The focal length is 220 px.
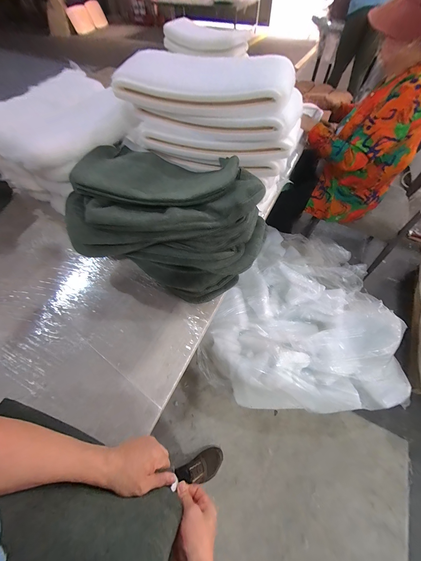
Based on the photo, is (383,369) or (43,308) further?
(383,369)

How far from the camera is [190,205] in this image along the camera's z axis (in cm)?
50.2

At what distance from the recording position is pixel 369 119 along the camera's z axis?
2.849 ft

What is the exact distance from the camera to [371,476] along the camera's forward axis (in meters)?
0.979

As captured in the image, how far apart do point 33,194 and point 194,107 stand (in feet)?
2.301

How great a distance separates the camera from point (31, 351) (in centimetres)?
56.5

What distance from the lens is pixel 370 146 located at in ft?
2.945

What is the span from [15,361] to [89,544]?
0.458 m

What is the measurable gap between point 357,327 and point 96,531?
110.6 cm

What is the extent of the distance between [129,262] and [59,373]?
350 millimetres

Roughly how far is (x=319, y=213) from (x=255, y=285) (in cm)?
55.4

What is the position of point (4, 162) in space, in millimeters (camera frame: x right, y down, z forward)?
(-693, -397, 725)

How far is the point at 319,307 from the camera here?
1.129m

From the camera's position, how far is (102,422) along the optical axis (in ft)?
1.588

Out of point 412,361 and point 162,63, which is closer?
point 162,63

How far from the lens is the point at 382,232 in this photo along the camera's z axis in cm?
141.9

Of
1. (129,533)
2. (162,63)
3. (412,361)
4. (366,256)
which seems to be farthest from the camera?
(366,256)

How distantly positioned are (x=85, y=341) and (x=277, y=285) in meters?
0.996

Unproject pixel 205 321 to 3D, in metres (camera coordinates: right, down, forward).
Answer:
(-0.015, 0.116, 0.616)

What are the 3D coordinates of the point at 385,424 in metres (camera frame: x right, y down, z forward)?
(0.885, 0.728, 1.089)

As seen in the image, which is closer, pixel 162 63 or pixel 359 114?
pixel 162 63

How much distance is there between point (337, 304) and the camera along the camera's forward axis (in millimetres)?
1099

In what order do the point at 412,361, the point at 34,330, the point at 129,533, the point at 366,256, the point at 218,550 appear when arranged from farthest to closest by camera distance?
the point at 366,256, the point at 412,361, the point at 218,550, the point at 34,330, the point at 129,533
